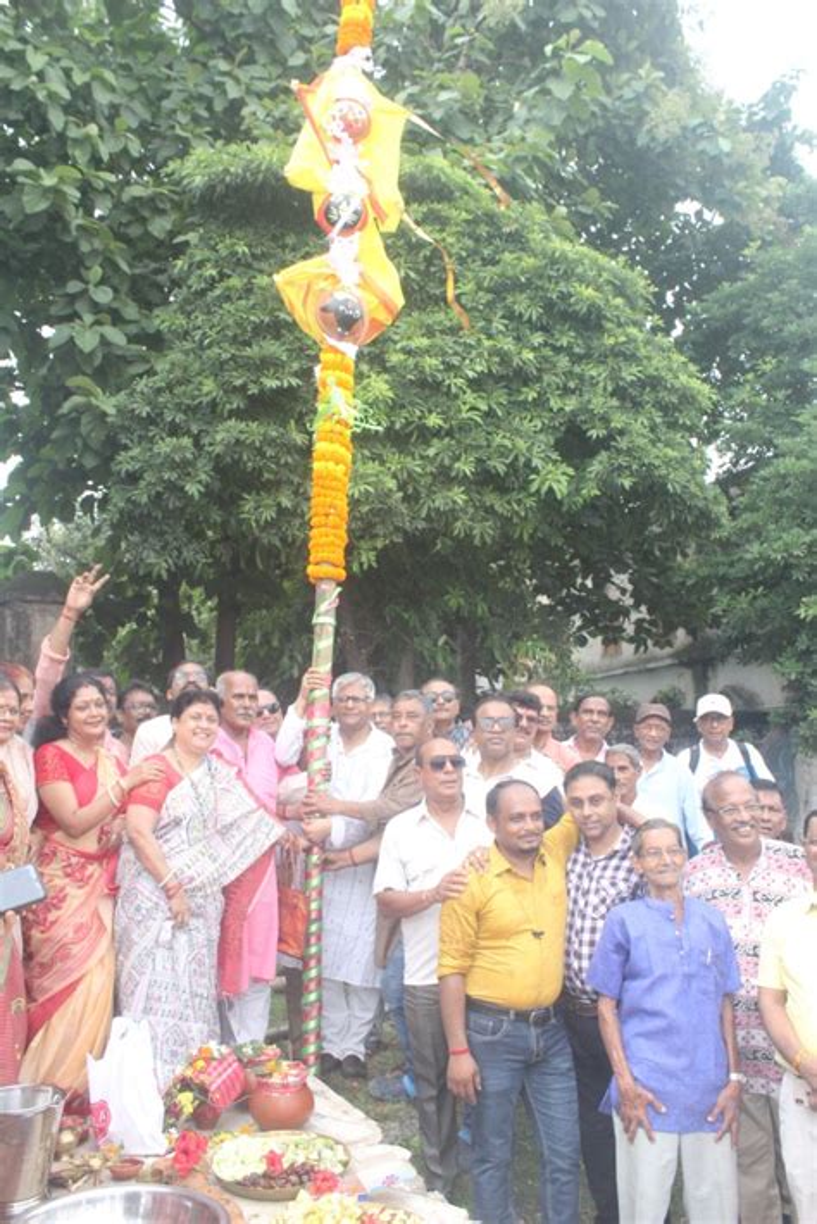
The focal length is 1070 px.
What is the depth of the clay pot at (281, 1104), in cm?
301.6
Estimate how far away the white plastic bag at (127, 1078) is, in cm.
277.5
